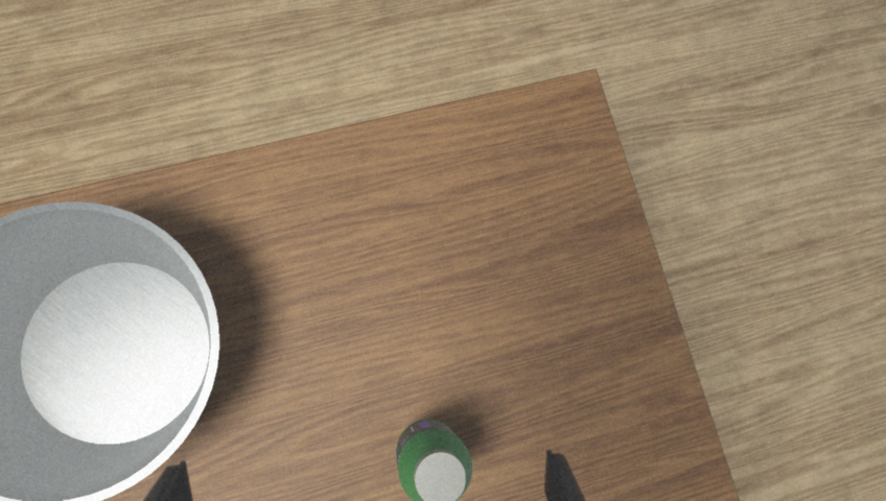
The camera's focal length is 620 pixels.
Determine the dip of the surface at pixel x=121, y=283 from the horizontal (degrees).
0
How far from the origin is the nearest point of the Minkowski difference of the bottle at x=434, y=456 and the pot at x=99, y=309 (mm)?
125
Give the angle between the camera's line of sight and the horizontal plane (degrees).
79
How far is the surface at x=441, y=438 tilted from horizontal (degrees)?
63
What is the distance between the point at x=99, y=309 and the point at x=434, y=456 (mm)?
276
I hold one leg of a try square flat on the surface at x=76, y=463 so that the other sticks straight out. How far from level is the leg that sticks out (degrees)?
17
